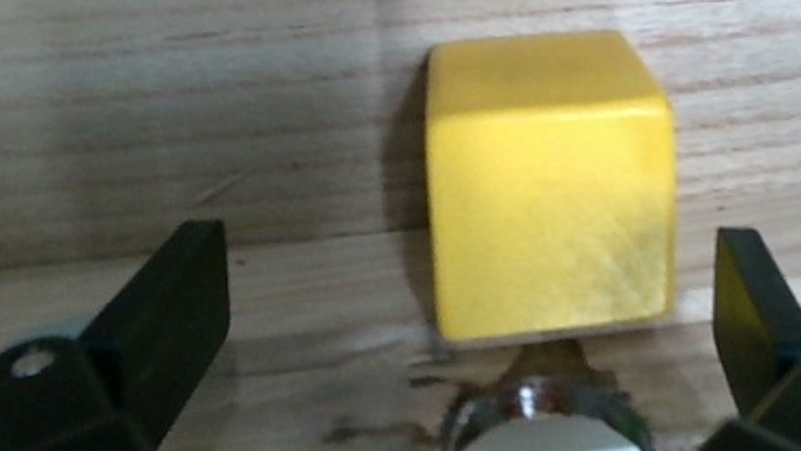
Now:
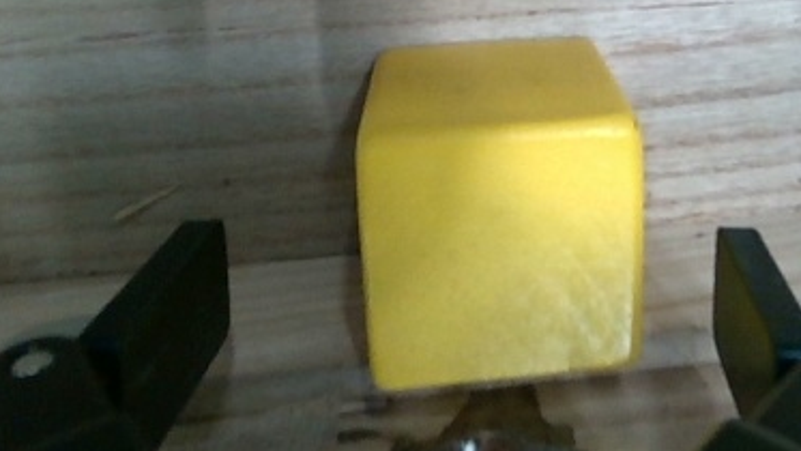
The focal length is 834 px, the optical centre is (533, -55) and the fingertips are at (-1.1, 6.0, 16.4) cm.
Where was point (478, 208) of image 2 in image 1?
[532, 180]
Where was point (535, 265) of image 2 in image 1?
[582, 229]
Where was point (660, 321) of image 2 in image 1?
[688, 281]
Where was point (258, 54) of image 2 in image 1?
[324, 50]
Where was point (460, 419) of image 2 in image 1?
[515, 368]
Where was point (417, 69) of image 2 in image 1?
[470, 60]
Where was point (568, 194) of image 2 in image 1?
[609, 166]
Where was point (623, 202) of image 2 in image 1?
[658, 174]
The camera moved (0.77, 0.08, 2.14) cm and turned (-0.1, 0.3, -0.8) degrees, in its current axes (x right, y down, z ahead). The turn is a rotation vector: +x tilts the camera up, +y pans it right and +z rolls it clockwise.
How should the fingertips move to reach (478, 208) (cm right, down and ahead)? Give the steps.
Match in image 1: (532, 180)
Lens distortion: small
With the camera's turn undone = (532, 180) rotated by (0.1, -0.3, 0.8) degrees = (524, 178)
Parallax in x = 524 - 478 = 46 px
Pixels from centre = 524 - 533 = -9 px
Depth = (focal length * move right - pixels from centre * move ahead) / parallax = (834 * 0.77 - (-9) * 2.14) / 46 = (642.18 - (-19.26)) / 46 = 661.44 / 46 = 14.4 cm
Right of the camera = (x - centre x) * depth / focal length = (478 - 533) * 14.4 / 834 = -0.9 cm
Down from the camera = (y - centre y) * depth / focal length = (208 - (-55)) * 14.4 / 834 = 4.5 cm
Offset = (right, down, depth) - fingertips = (-0.9, 4.5, 14.4) - (-1.1, 6.0, 16.4) = (0.2, -1.5, -2.0) cm
If I closed now, would that point be between the fingertips? maybe
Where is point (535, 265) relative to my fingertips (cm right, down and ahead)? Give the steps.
Match in image 1: (582, 229)
Lens distortion: small
With the camera's turn undone = (582, 229) rotated by (0.1, -0.3, 0.8) degrees = (574, 228)
Parallax in x = 574 - 535 = 39 px
Pixels from centre = 574 - 533 = 41 px
Depth = (focal length * move right - pixels from centre * move ahead) / parallax = (834 * 0.77 - 41 * 2.14) / 39 = (642.18 - 87.74) / 39 = 554.44 / 39 = 14.2 cm
Right of the camera = (x - centre x) * depth / focal length = (535 - 533) * 14.2 / 834 = 0.0 cm
Down from the camera = (y - centre y) * depth / focal length = (265 - (-55)) * 14.2 / 834 = 5.4 cm
Offset = (right, down, depth) - fingertips = (0.0, 5.4, 14.2) - (-1.1, 6.0, 16.4) = (1.1, -0.6, -2.2) cm
If I closed now, would that point be between the fingertips? yes
